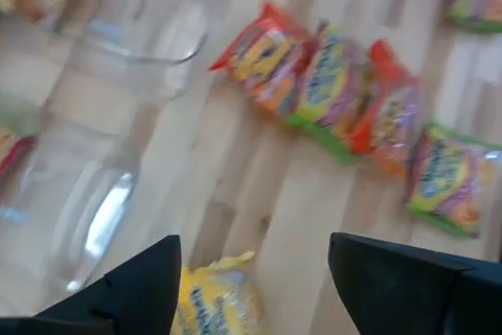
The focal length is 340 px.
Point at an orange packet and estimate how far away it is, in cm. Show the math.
Pixel: (266, 59)
Edge pixels: (238, 34), (298, 76)
Size in the image = sqrt((298 - 238)^2 + (76 - 34)^2) = 73 px
True size ≈ 9.1 cm
Distance from the camera = focal length * true size / size in the image = 340 * 9.1 / 73 = 42.4 cm
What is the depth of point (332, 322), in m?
0.409
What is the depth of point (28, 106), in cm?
39.8
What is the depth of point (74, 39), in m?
0.423
